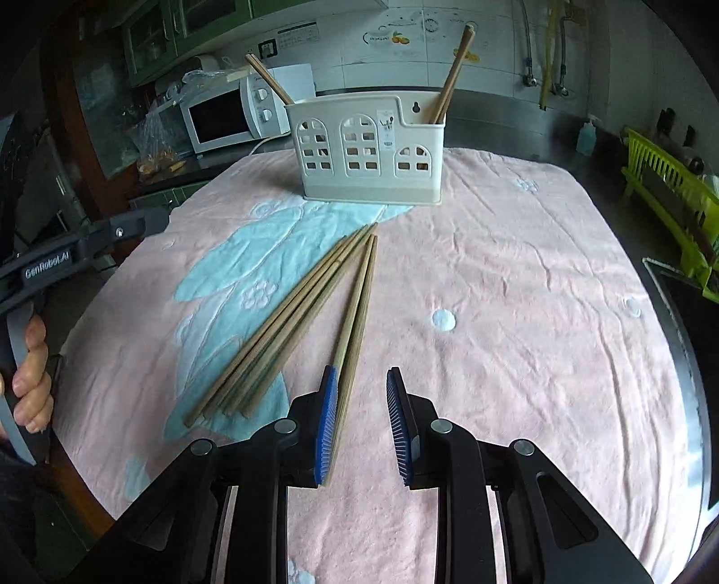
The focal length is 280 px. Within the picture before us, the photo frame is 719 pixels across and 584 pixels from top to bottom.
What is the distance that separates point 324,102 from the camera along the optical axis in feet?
0.829

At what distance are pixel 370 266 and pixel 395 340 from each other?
3.22 inches

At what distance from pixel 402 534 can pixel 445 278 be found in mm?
206

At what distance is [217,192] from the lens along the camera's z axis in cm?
45.7

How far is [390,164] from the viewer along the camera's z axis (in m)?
0.299

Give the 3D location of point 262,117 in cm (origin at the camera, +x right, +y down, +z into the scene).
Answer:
(-30.0, -59.1, 68.3)

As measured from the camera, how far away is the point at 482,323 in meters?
0.206

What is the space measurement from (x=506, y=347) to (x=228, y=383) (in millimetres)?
215

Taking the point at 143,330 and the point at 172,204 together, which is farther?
the point at 172,204

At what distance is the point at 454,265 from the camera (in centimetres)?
25.2

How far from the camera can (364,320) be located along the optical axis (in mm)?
218

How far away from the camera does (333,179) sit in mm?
335

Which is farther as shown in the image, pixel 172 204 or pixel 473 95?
pixel 172 204

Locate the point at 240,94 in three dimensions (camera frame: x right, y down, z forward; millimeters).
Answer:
(-373, -670, 625)

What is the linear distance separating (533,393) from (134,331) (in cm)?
39.0

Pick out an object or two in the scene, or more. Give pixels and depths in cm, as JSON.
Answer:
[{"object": "cream utensil holder", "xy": [369, 148], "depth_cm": 29.1}, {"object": "pink towel", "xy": [517, 252], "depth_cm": 25.4}]

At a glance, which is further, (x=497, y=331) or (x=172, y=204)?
(x=172, y=204)

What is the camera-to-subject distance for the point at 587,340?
0.178 metres
